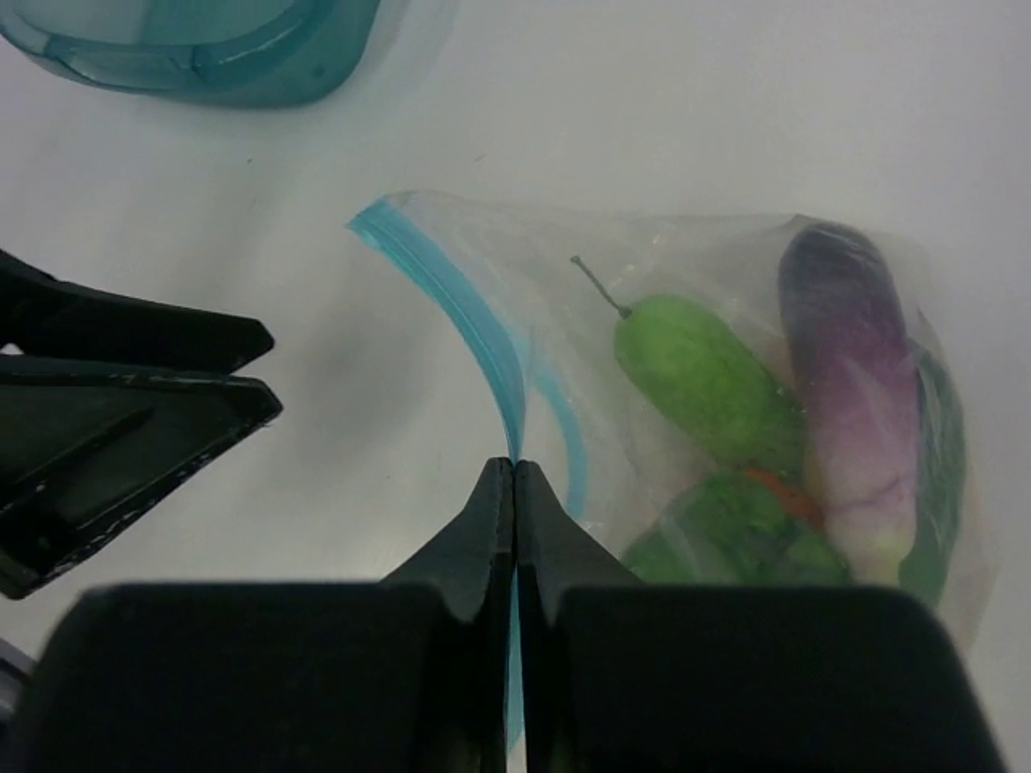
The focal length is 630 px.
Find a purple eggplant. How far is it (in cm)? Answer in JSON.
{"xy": [843, 321], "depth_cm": 33.1}
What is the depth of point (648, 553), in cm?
32.4
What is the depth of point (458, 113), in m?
0.41
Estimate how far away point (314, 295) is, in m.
0.40
